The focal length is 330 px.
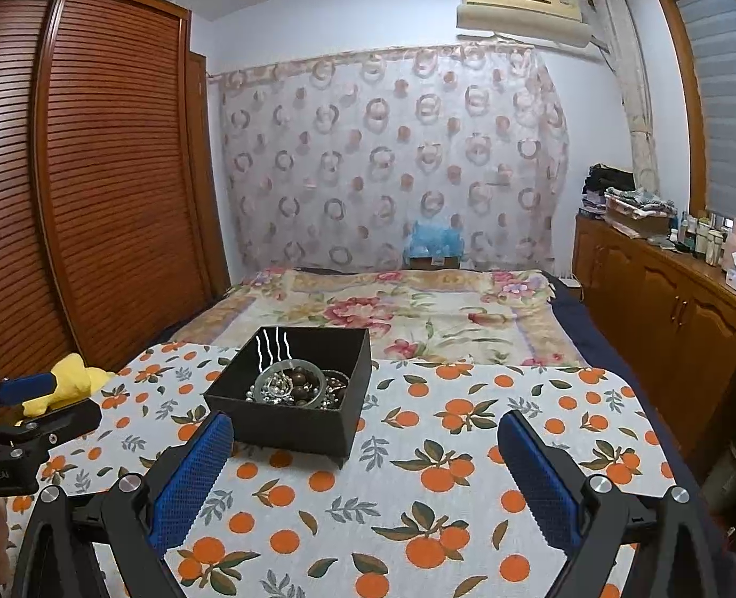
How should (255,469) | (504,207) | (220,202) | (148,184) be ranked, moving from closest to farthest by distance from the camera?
1. (255,469)
2. (148,184)
3. (504,207)
4. (220,202)

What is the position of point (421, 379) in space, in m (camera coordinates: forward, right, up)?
(0.343, 0.058, -0.086)

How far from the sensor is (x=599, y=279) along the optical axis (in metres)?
1.593

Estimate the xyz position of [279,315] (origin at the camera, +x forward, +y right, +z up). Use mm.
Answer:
(1224, -338, -59)

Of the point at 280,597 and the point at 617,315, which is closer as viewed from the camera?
the point at 280,597

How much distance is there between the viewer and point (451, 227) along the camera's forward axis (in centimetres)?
206.1

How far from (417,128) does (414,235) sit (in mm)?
707

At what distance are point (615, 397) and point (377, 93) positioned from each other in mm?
2093

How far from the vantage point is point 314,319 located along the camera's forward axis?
3.816 feet

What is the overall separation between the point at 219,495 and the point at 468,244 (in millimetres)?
2070

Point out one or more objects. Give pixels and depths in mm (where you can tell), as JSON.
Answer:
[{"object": "wooden slatted wardrobe", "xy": [74, 188]}, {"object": "floral quilt", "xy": [399, 305], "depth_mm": 1224}]

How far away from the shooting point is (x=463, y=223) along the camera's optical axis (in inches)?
80.10

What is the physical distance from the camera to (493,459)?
0.771 ft

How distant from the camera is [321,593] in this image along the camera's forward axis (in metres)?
0.143

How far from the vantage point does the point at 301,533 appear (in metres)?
0.187

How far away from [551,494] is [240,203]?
2453 millimetres

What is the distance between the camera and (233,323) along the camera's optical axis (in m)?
1.079

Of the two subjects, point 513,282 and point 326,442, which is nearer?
point 326,442
